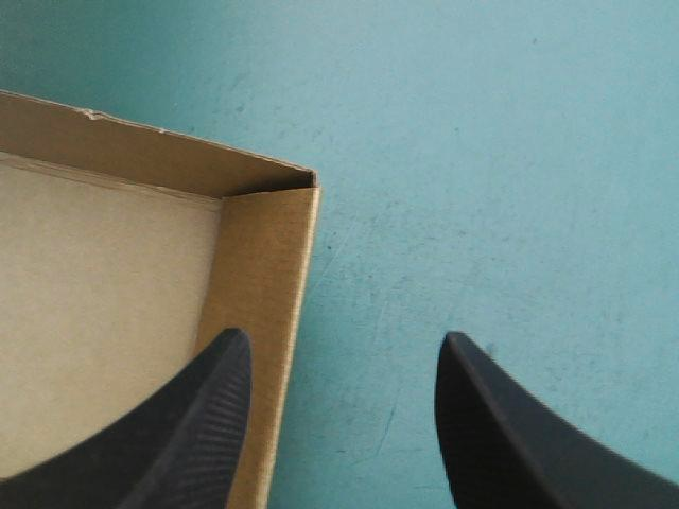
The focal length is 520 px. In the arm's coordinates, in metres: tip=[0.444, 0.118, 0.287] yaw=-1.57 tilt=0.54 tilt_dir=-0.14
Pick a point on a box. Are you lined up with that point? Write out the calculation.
Box: at (150, 239)
Going straight down, the gripper lands at: (309, 338)
Offset right in the image ~ -0.098 m
Offset up in the image ~ 0.057 m
Image right, in the arm's axes = (cos(yaw), sin(yaw)) = (cos(-1.57), sin(-1.57)) = (0.001, -1.000)
Image up, in the arm's axes = (-sin(yaw), cos(yaw)) = (1.000, 0.001)
Move = offset right * image right + offset up * image up = -0.098 * (0.001, -1.000) + 0.057 * (1.000, 0.001) = (0.057, 0.098) m
Goal = tip + move = (0.444, 0.118) + (0.057, 0.098) = (0.501, 0.216) m
Length of the move = sqrt(0.057**2 + 0.098**2) = 0.113 m
Lined up (within 0.02 m)? 0.113 >= 0.02, so no
